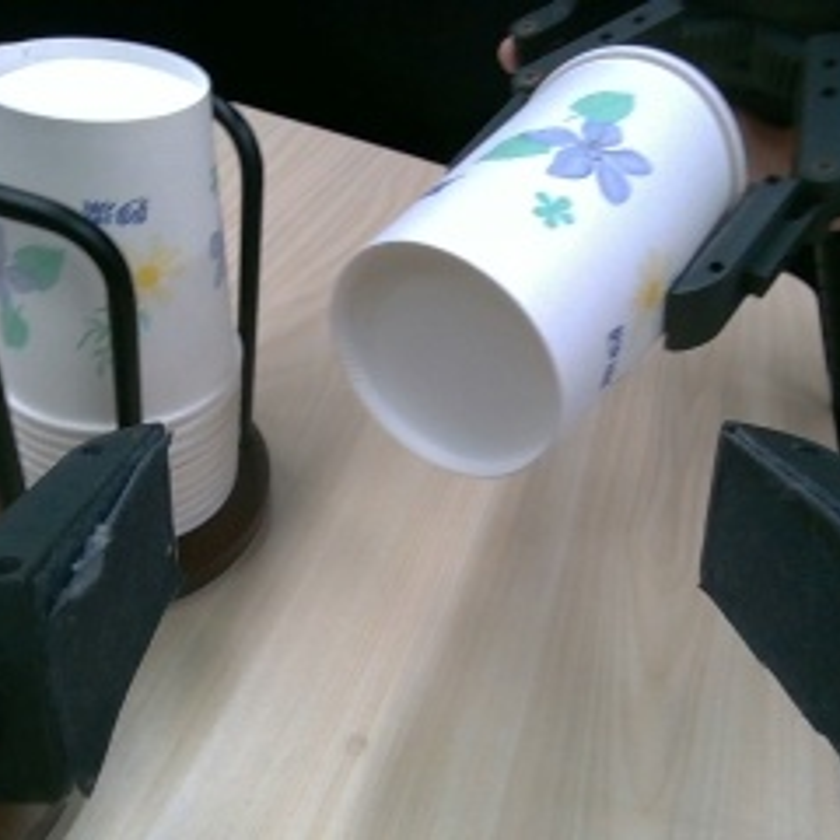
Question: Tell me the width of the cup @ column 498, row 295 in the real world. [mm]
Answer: 55 mm

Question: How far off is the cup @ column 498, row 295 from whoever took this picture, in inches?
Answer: 5.3 in

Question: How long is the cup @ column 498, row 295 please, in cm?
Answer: 10.1 cm

